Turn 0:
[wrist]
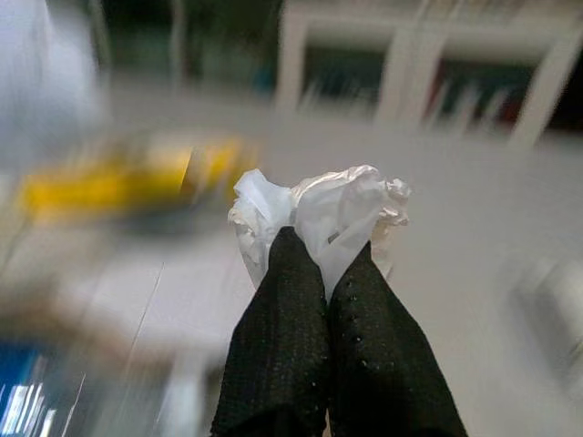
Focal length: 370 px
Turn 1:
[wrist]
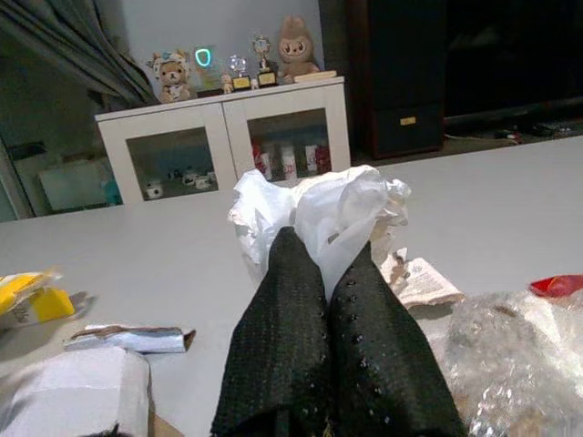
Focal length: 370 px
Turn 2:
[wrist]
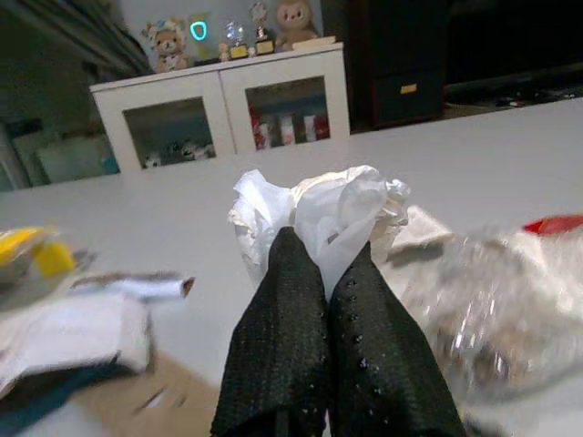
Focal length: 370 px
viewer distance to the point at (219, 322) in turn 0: 217 mm
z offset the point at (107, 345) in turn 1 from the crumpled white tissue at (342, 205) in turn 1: 201 mm
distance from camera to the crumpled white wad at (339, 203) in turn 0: 91 mm
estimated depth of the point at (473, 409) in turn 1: 175 mm
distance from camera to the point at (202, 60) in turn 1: 1289 mm
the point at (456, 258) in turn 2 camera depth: 231 mm
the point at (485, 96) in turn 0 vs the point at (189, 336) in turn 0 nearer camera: the point at (189, 336) in turn 0
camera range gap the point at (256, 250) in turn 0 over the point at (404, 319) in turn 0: 45 mm
